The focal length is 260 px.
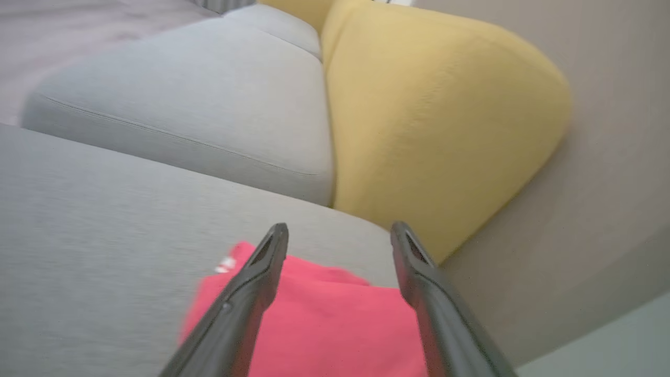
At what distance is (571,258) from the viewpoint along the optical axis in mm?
393

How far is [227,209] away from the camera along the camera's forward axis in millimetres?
304

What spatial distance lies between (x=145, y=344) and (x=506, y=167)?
0.532m

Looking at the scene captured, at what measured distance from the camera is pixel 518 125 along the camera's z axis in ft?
1.311

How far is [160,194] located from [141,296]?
0.130 metres

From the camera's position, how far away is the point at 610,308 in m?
0.385

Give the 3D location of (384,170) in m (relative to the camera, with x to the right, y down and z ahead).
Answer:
(0.087, -0.069, 0.457)

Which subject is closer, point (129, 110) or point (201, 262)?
point (201, 262)

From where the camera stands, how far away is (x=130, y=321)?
0.177 m

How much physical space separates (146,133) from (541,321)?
0.735 m

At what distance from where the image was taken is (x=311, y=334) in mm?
170

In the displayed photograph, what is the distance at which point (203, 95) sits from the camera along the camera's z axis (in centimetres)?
51.3

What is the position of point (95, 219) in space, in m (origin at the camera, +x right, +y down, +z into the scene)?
(-0.215, 0.009, 0.224)

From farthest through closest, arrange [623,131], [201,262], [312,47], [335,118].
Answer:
[312,47]
[335,118]
[623,131]
[201,262]

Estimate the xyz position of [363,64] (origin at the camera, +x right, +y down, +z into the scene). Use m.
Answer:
(0.070, -0.375, 0.663)

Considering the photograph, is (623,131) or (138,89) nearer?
(623,131)

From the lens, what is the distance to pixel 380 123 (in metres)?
0.460

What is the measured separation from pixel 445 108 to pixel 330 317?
0.349 metres

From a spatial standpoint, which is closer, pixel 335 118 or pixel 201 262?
pixel 201 262

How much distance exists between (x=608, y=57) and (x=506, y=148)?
0.238 meters

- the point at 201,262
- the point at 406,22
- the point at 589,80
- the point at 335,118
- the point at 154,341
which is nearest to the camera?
the point at 154,341

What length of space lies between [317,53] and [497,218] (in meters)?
1.400

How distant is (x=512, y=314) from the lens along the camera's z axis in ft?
1.525
